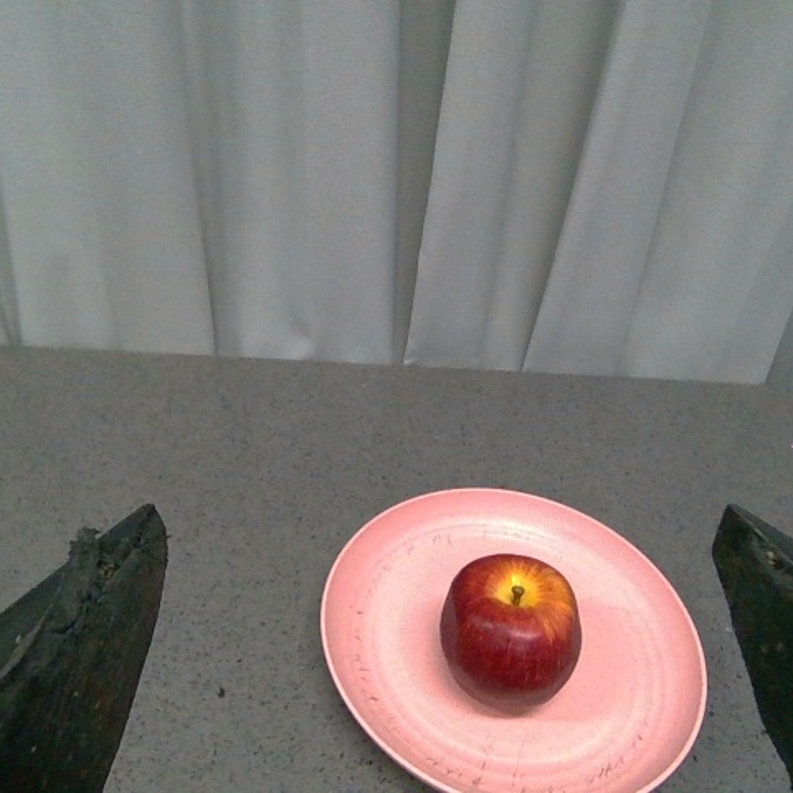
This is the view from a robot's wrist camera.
**In the photo, is the plate at pixel x=638, y=694 further right or further left than the apple?**
right

**Will the fingertips stop short of the apple if the gripper is pushed forward 80 millimetres? Answer yes or no.**
Yes

**Can you tell me whether the gripper should move up or down in the image to get away from the apple?**
up

